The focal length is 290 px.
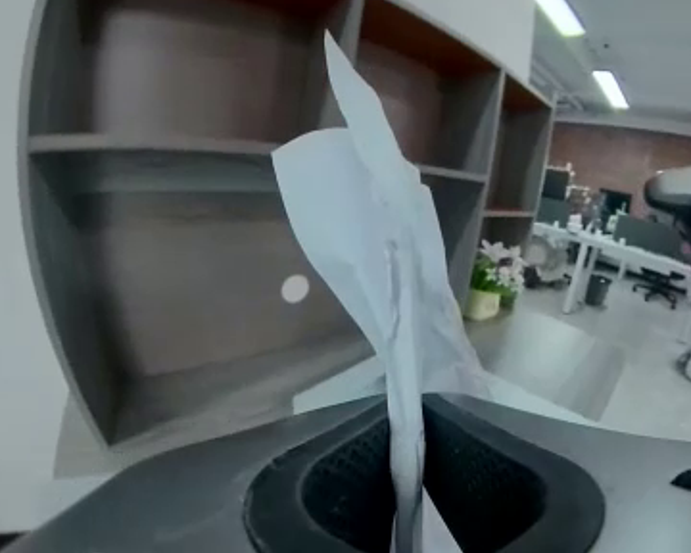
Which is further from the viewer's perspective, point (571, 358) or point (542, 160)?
point (542, 160)

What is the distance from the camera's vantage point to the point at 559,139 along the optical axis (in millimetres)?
3561

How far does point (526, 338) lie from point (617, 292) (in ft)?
12.264

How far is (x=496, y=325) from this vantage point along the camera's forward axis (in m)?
0.641

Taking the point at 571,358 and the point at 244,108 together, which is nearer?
the point at 244,108

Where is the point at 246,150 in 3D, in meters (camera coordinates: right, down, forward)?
(-0.101, -0.122, 0.273)

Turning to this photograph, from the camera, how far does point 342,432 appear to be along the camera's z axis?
0.082 meters

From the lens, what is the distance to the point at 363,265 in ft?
0.363

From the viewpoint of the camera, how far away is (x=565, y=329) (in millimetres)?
619

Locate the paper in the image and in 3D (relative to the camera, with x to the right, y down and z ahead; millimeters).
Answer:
[381, 242], at (13, -13, 109)

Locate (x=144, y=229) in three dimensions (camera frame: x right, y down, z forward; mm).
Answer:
(-270, -57, 361)

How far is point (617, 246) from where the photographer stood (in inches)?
68.17

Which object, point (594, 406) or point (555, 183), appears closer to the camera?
point (594, 406)

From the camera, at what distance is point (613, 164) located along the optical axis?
119.05 inches

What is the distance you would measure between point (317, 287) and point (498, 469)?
48.3 cm

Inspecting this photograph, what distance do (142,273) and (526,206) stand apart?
80.8 cm

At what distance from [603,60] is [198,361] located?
4589 mm

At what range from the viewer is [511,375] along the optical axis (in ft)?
1.536
